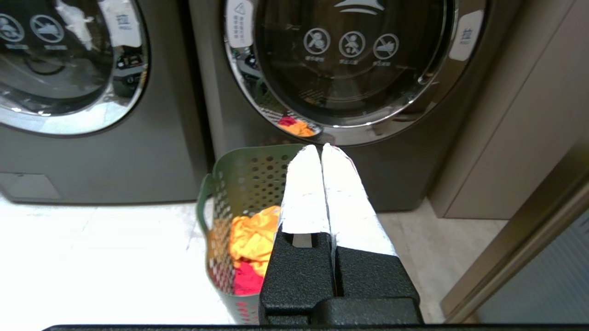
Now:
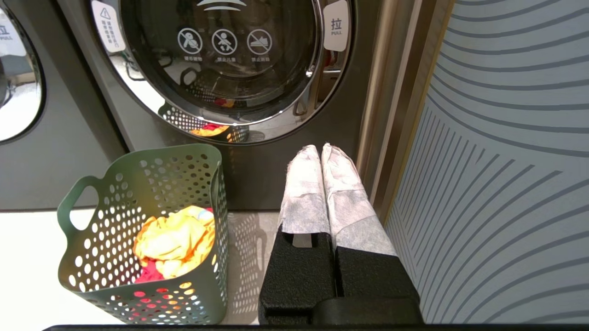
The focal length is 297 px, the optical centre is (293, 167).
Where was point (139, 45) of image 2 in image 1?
[261, 42]
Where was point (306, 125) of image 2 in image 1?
[404, 131]
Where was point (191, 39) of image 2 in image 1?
[318, 39]
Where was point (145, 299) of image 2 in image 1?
hidden
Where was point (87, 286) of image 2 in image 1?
[216, 287]
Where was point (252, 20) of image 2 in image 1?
[385, 24]
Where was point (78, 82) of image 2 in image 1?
[181, 75]
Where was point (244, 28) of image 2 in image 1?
[375, 32]
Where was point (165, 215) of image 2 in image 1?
[247, 214]
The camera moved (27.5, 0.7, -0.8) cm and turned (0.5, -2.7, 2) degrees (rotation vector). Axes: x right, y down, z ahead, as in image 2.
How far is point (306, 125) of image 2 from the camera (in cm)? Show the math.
In image 1: (404, 131)
Lens distortion: small
Corrected for the turn = (404, 131) rotated by (-0.5, 2.7, -2) degrees = (419, 129)
Shift in x = 419 - 306 = 113 px
Pixels from centre = 419 - 293 = 126 px
Depth = (focal length · move right - pixels from centre · move ahead) / shift = (297 · 27.5 - 126 · (-0.8)) / 113 = (8167.5 - (-100.8)) / 113 = 8268.3 / 113 = 73.2 cm
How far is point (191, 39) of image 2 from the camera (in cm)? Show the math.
In image 1: (318, 39)
Lens distortion: small
Corrected for the turn = (318, 39) rotated by (-0.5, 2.7, -2) degrees = (328, 40)
Shift in x = 328 - 191 = 137 px
Pixels from centre = 328 - 293 = 35 px
Depth = (focal length · move right - pixels from centre · move ahead) / shift = (297 · 27.5 - 35 · (-0.8)) / 137 = (8167.5 - (-28)) / 137 = 8195.5 / 137 = 59.8 cm
